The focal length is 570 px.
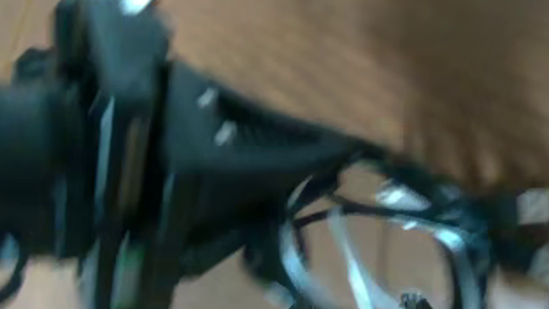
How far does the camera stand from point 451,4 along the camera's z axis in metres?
0.29

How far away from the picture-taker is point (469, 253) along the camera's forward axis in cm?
23.7

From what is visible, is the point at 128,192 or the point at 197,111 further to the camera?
the point at 197,111

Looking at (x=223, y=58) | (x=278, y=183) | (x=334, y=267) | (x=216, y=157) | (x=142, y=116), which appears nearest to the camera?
(x=142, y=116)

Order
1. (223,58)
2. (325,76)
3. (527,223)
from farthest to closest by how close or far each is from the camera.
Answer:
(223,58)
(325,76)
(527,223)

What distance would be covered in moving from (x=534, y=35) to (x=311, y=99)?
0.14m

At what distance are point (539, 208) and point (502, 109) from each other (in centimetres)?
4.9

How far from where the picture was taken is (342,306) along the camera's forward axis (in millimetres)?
306

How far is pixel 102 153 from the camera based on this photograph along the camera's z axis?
0.16 metres

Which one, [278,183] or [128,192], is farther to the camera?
[278,183]

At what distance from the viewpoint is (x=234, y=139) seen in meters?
0.21

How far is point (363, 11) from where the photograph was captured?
1.093 ft

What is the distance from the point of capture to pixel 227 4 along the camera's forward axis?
0.45 m

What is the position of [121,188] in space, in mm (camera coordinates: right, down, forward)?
(-41, 9, 163)

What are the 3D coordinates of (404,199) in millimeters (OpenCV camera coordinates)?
(60, 21, 259)

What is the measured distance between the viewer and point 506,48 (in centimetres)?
25.7

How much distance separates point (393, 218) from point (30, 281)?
494 millimetres

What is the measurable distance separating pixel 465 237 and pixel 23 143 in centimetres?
17.2

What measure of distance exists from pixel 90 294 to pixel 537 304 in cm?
17.2

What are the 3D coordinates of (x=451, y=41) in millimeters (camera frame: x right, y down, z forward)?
(91, -58, 282)

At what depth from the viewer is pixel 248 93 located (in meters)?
0.40

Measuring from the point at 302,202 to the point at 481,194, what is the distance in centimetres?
9.2

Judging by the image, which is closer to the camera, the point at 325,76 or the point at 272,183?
the point at 272,183
